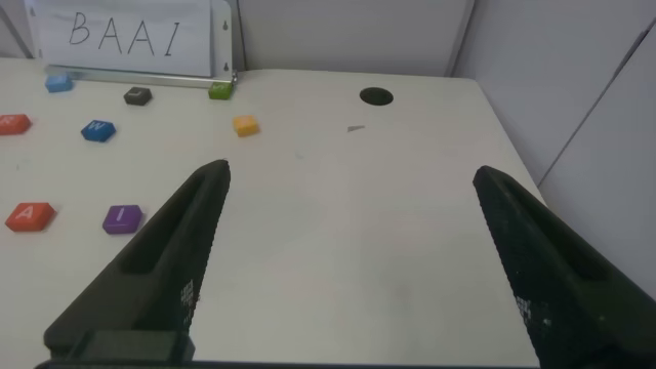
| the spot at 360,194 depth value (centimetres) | 42.1 |
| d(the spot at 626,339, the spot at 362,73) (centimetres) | 62.6 |
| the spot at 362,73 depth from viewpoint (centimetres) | 63.7 |
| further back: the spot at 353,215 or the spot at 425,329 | spot at 353,215 |
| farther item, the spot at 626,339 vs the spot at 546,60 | spot at 546,60 |
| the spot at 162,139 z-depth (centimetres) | 47.8 |
